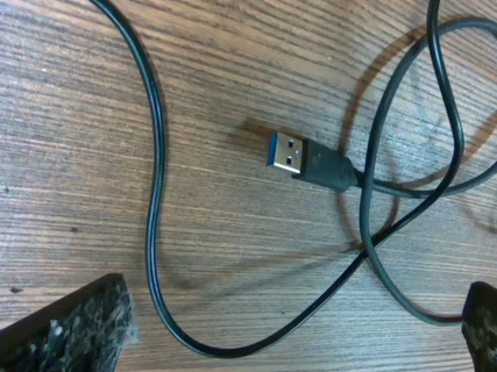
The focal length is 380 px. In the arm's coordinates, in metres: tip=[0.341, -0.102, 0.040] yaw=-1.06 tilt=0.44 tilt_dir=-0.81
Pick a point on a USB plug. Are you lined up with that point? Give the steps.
USB plug: pixel (318, 166)
Spot straight below the gripper: (239, 207)
Gap right in the image ≈ 0.029 m
Gap up in the image ≈ 0.016 m
Image right, in the arm's axes = (cos(yaw), sin(yaw)) = (cos(-1.06), sin(-1.06)) = (0.489, -0.872)
Image up, in the arm's axes = (-sin(yaw), cos(yaw)) = (0.872, 0.489)
Move = gap right * image right + gap up * image up = 0.029 * (0.489, -0.872) + 0.016 * (0.872, 0.489) = (0.028, -0.017) m
Goal = tip + move = (0.341, -0.102) + (0.028, -0.017) = (0.369, -0.119) m
Length of the move = sqrt(0.028^2 + (-0.017)^2) = 0.033 m
Lined up (within 0.02 m)? 0.033 >= 0.02, so no
